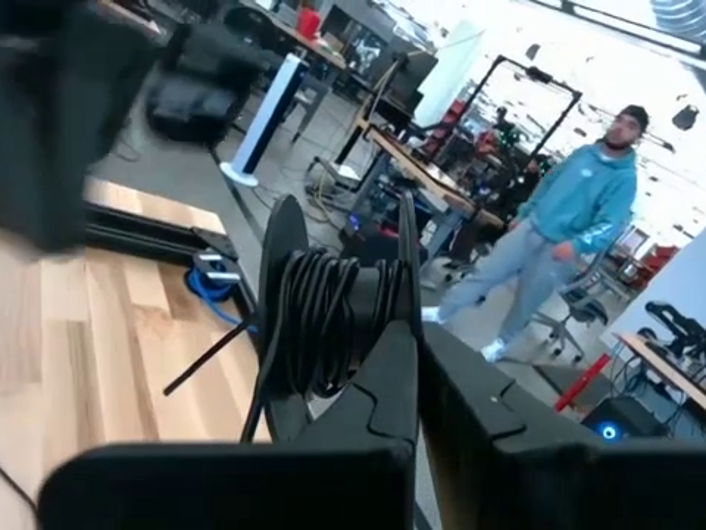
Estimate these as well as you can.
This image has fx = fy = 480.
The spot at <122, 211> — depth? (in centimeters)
Approximately 64 cm.
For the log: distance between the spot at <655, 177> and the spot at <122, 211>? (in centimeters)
532 cm
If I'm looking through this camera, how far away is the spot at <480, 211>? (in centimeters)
Somewhere near 339 cm.
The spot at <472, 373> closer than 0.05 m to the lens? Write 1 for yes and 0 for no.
0
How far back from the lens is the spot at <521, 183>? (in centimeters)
The camera is 351 cm from the spot at <521, 183>.
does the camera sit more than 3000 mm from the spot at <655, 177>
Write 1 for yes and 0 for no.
1
